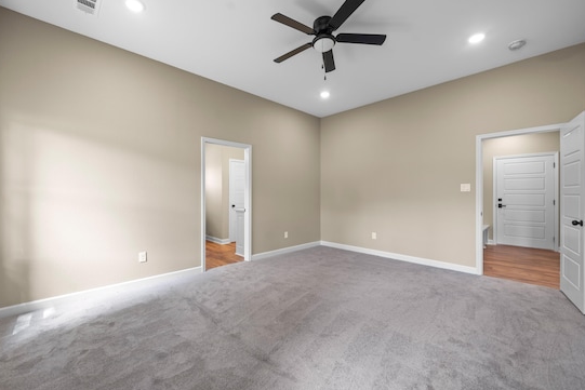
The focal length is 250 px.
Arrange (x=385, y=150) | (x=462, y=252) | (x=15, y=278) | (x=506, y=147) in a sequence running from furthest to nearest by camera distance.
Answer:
(x=506, y=147) → (x=385, y=150) → (x=462, y=252) → (x=15, y=278)

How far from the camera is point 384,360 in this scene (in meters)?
1.88

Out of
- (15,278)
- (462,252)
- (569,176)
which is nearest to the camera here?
(15,278)

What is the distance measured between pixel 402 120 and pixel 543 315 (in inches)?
130

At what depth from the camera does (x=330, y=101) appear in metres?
4.91

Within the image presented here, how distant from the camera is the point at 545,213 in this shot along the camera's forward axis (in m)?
5.68

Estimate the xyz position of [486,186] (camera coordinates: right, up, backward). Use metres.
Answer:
(4.53, 0.20, -6.23)

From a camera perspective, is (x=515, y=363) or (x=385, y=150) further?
(x=385, y=150)

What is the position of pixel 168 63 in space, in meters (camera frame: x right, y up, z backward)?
(-1.74, 1.83, -3.39)

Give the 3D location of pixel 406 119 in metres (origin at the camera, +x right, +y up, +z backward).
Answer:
(2.01, 1.36, -4.64)

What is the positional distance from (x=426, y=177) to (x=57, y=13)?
208 inches

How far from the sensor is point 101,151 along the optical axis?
2.85 m

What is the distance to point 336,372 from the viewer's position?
173 cm

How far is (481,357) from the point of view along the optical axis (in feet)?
6.41

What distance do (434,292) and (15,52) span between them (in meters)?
5.27

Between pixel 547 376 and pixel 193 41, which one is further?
pixel 193 41

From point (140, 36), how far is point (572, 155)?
5003 mm

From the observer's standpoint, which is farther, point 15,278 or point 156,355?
point 15,278

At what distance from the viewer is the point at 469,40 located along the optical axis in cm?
307

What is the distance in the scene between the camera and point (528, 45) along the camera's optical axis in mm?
3205

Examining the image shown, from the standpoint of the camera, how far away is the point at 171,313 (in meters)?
2.48

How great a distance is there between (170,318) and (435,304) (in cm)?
278

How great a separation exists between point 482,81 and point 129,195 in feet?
17.0
